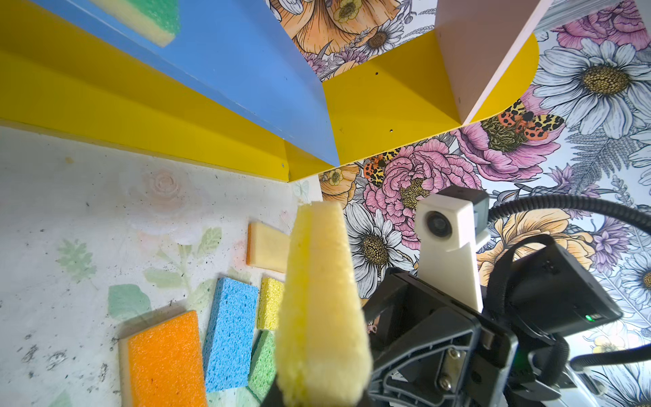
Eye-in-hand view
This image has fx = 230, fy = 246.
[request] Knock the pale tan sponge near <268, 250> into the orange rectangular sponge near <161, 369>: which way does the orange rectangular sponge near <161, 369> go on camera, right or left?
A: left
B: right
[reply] A
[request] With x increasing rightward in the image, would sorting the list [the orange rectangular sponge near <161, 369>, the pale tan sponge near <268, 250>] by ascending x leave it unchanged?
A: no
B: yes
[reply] B
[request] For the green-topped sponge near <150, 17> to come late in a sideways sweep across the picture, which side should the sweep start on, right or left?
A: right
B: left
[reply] A
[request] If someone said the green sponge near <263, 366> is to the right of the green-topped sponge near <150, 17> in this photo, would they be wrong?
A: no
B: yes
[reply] A
